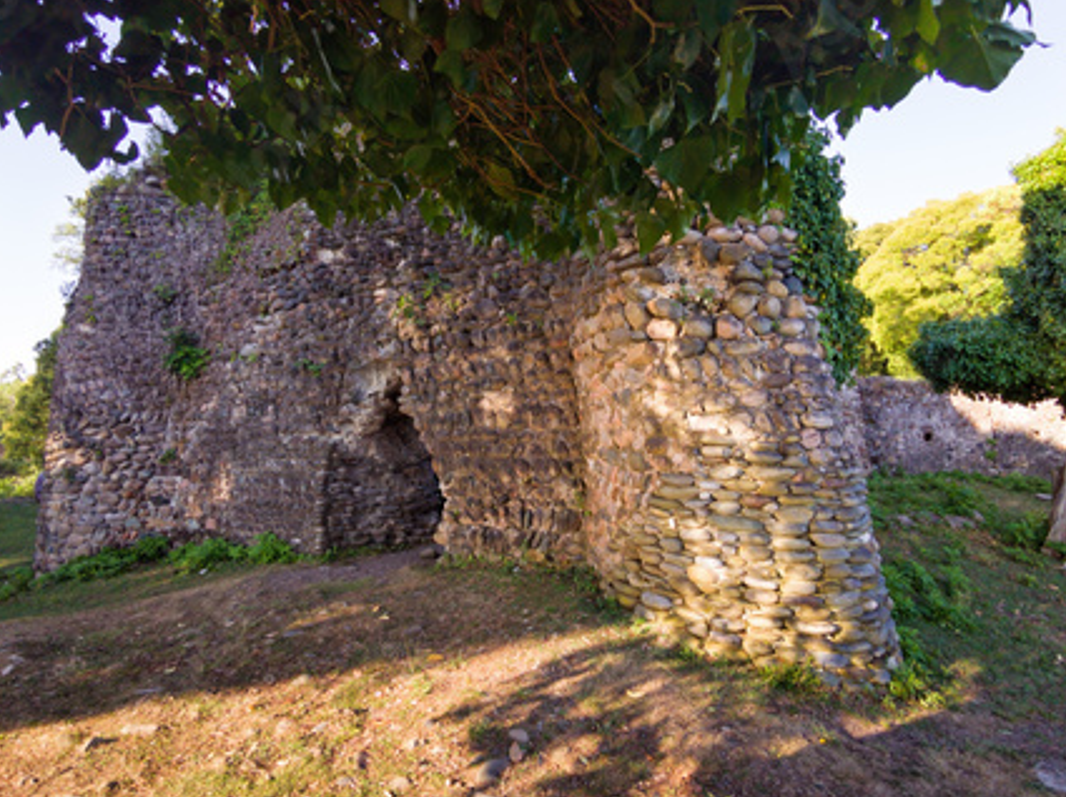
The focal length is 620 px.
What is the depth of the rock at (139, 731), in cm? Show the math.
Edges: (119, 731), (159, 730)
Physical size ≈ 23.4 cm
Size in the image = sqrt((159 - 119)^2 + (731 - 730)^2) = 40 px
Distance = focal length * physical size / size in the image = 620 * 23.4 / 40 = 362.7 cm
